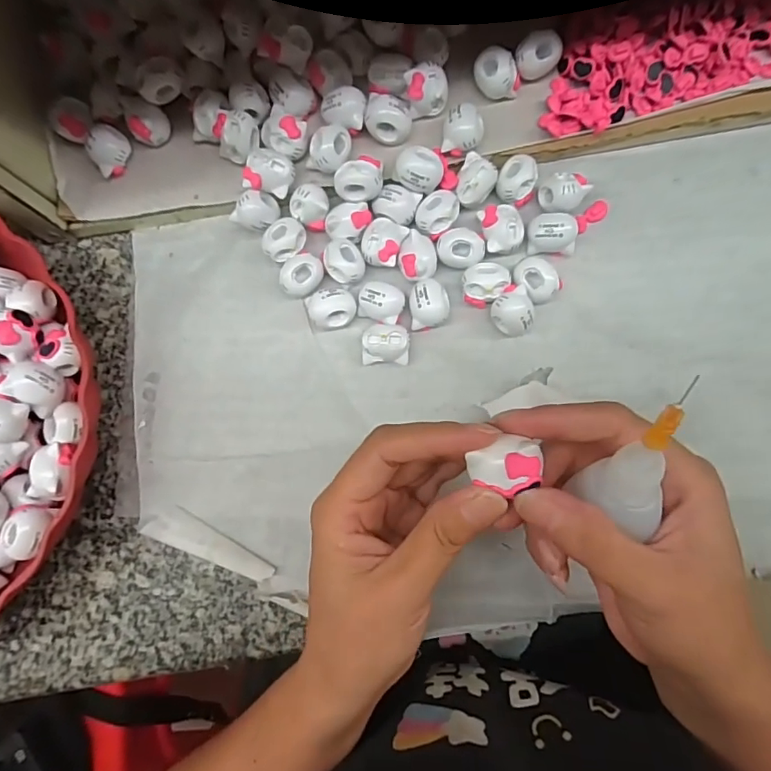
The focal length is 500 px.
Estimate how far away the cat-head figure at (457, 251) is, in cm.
27.1
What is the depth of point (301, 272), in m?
0.266
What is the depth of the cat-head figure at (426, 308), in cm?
26.9
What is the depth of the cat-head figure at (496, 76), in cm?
27.1
